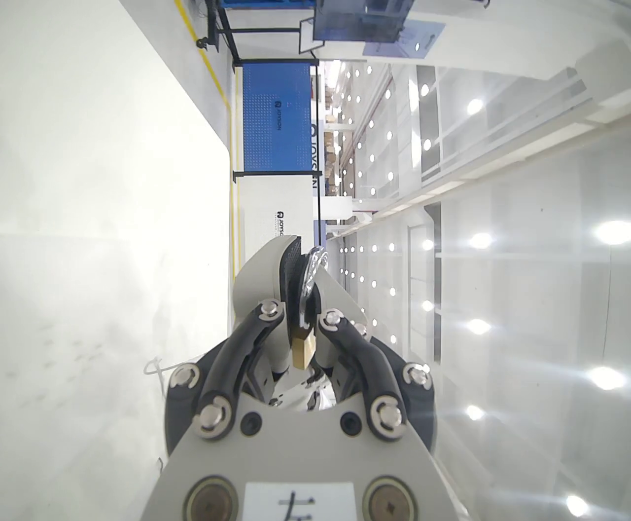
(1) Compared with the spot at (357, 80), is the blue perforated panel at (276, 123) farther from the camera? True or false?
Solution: false
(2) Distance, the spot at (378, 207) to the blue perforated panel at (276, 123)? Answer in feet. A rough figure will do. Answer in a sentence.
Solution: The segment joining the spot at (378, 207) and the blue perforated panel at (276, 123) has a length of 15 feet.
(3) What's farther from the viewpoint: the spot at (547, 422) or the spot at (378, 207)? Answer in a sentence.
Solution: Ranking the spot at (547, 422) and the spot at (378, 207) by depth, the farther comes out as the spot at (378, 207).
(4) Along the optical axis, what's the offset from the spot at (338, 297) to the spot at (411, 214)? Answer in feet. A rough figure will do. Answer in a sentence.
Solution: The spot at (411, 214) is more remote from the camera than the spot at (338, 297) by 19 feet.
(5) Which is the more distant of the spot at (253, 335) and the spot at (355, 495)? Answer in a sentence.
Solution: Between the spot at (253, 335) and the spot at (355, 495), the one lying at greater depth is the spot at (253, 335).
